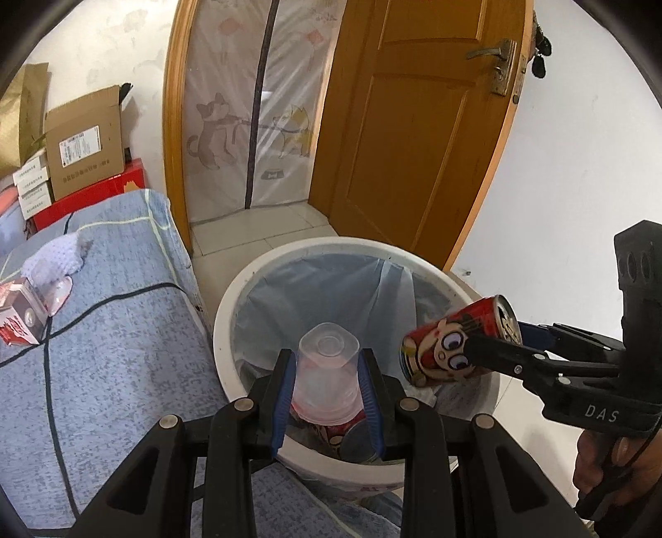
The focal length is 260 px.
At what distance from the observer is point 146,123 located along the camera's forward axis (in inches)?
20.94

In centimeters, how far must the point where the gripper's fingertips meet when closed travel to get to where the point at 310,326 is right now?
17.1

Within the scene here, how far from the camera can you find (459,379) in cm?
14.5

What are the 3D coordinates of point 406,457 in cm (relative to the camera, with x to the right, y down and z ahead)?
(2.5, 5.3, 6.5)

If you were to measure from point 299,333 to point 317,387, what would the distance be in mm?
163

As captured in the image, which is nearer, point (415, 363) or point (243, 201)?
point (415, 363)

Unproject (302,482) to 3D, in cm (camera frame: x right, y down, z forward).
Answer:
(-1.5, 11.5, 11.9)

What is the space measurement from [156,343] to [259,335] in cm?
10.3

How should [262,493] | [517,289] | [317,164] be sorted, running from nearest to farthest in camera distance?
1. [262,493]
2. [517,289]
3. [317,164]

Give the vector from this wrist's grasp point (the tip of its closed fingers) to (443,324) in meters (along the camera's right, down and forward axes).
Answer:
(0.076, -0.011, 0.024)

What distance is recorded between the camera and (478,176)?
50.6 centimetres

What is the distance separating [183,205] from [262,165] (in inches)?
21.74

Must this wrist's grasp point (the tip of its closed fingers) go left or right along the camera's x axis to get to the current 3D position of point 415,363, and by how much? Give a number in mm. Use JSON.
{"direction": "right", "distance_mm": 60}

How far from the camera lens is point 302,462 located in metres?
0.11

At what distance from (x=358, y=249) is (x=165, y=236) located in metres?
0.24

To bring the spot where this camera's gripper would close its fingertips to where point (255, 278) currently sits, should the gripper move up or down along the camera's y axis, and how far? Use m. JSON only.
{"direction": "up", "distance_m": 0.044}

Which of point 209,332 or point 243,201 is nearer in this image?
point 209,332

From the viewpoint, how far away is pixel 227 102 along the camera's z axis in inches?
33.61

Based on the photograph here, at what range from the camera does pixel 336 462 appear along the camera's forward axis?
0.12 m

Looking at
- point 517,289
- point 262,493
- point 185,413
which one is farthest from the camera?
point 517,289

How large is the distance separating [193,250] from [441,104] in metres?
1.11

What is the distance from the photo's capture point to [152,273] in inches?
7.72

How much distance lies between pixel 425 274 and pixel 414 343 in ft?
0.41

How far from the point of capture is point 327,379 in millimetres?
133

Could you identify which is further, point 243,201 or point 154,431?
point 243,201

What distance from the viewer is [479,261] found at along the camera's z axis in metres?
0.97

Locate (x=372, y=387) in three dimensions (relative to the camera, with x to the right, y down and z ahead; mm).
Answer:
(17, 37, 89)
